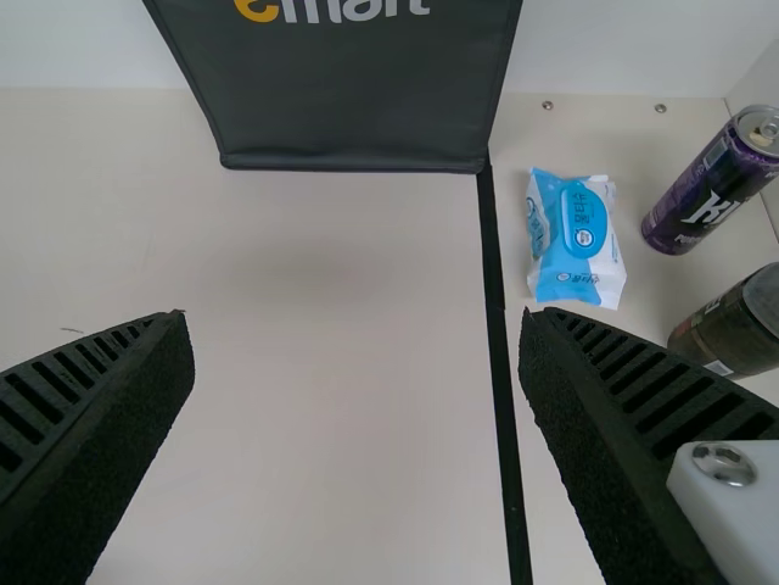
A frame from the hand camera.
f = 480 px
(1) How much length does the blue wipes pack have?
Solution: The overall length of the blue wipes pack works out to 11.9 centimeters.
(2) How broad is the blue wipes pack?
Solution: The span of the blue wipes pack from edge to edge is 8.0 centimeters.
